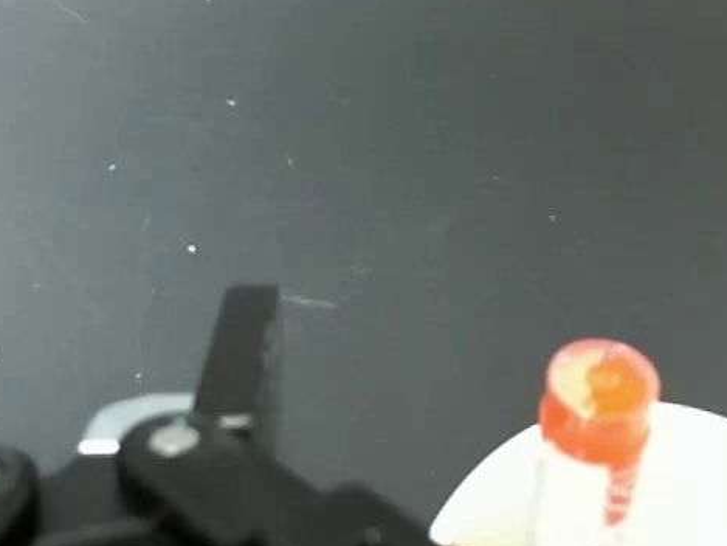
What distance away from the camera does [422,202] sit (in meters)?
0.319

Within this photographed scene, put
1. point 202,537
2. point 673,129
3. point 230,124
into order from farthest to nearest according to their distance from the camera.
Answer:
1. point 673,129
2. point 230,124
3. point 202,537

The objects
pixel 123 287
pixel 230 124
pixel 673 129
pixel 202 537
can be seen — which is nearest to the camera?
pixel 202 537

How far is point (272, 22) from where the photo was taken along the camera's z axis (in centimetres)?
32.8

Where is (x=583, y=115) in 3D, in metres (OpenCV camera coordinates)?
(0.067, -0.048, 0.343)

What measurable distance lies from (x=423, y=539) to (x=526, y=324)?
224mm

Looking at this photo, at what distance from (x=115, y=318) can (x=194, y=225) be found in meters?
0.033

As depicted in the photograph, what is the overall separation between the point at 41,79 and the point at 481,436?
0.494 feet

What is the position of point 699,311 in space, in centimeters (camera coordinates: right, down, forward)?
(9.7, 1.1, 32.9)

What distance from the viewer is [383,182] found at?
1.044 feet

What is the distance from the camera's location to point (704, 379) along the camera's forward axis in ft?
1.056

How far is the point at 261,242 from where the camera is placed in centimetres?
30.3

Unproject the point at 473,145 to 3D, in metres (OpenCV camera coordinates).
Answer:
(0.032, -0.038, 0.330)

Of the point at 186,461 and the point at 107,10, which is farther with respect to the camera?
the point at 107,10

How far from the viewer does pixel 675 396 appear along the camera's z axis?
318 mm

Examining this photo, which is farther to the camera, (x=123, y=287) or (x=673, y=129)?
(x=673, y=129)

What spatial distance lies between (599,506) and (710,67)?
231mm

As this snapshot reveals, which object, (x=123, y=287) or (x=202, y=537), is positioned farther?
(x=123, y=287)

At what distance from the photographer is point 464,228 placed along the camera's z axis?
0.320 metres

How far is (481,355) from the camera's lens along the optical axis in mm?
308

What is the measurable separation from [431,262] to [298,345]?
0.045 m

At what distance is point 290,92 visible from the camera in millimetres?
321

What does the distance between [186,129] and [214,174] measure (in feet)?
0.049
